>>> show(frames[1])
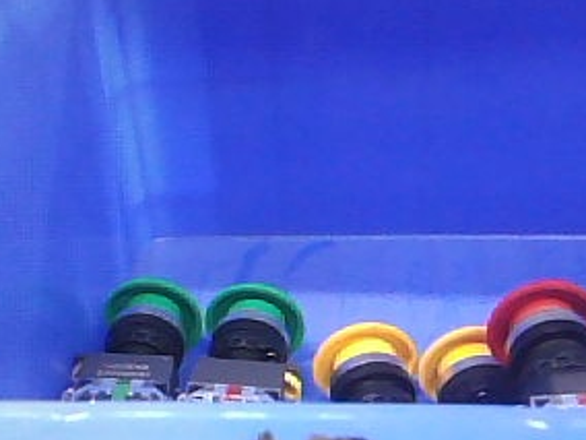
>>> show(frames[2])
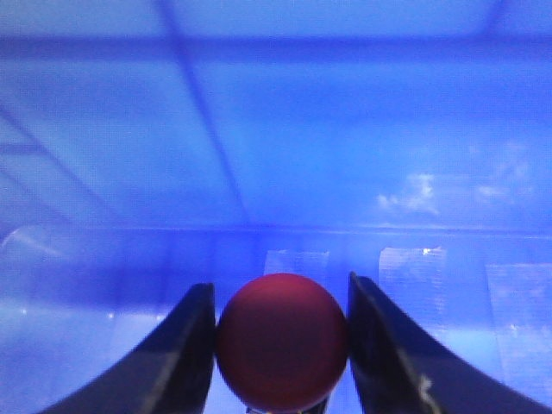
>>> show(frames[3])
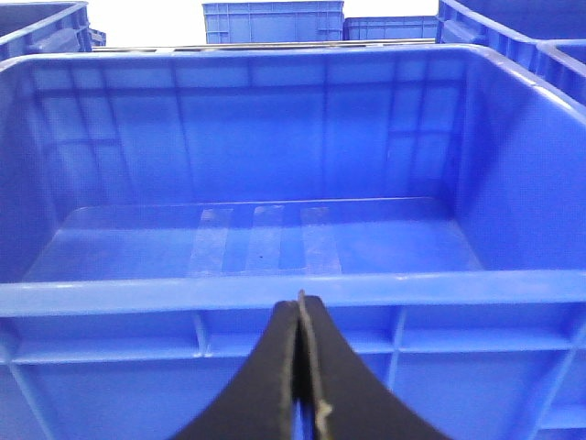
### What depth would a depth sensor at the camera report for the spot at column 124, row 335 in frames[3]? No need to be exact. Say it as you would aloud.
sixteen centimetres

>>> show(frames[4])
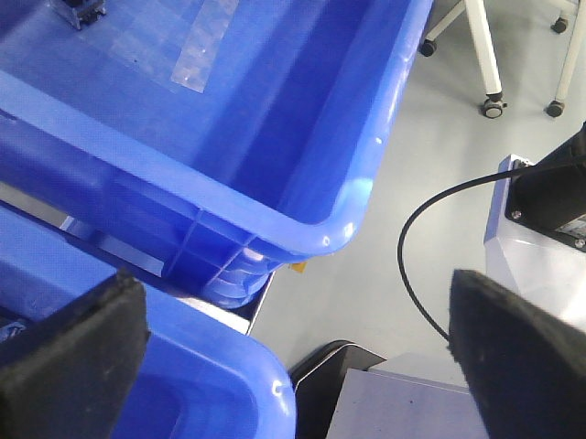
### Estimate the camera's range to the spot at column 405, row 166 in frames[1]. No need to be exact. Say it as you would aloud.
forty-five centimetres

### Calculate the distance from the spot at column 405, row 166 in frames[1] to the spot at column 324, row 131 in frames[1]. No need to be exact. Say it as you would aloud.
four centimetres

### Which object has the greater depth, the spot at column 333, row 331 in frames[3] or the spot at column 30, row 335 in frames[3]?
the spot at column 30, row 335 in frames[3]

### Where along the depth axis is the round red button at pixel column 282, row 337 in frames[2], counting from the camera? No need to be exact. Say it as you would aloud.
eleven centimetres

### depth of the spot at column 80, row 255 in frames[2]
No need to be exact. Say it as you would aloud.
twenty centimetres

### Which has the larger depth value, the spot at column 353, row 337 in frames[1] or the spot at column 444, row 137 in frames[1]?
the spot at column 444, row 137 in frames[1]

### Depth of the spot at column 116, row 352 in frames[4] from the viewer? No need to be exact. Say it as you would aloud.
ten centimetres

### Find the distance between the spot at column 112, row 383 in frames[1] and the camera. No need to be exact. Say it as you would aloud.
thirty-five centimetres

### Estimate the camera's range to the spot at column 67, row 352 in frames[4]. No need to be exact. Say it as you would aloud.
eight centimetres

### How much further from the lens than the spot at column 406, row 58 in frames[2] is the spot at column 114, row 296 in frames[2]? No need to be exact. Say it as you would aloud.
six centimetres

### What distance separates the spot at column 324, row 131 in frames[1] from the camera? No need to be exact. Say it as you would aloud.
forty-four centimetres

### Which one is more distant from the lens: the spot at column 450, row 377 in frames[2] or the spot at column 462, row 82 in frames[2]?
the spot at column 462, row 82 in frames[2]

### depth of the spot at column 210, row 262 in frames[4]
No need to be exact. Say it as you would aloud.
twenty-six centimetres

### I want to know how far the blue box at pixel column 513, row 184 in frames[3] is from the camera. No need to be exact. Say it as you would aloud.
thirty-two centimetres

